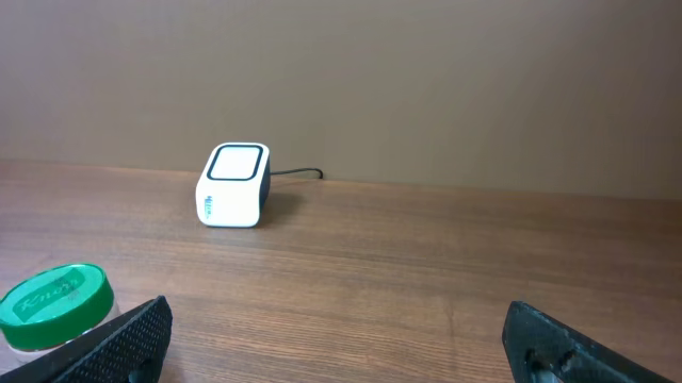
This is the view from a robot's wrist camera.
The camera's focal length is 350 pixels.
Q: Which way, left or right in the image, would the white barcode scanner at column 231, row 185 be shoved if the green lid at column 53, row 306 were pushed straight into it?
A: Right
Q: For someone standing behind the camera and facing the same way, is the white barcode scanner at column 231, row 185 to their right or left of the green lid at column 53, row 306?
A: Right
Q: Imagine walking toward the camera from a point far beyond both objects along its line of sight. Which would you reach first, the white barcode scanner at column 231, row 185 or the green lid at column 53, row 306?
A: The white barcode scanner
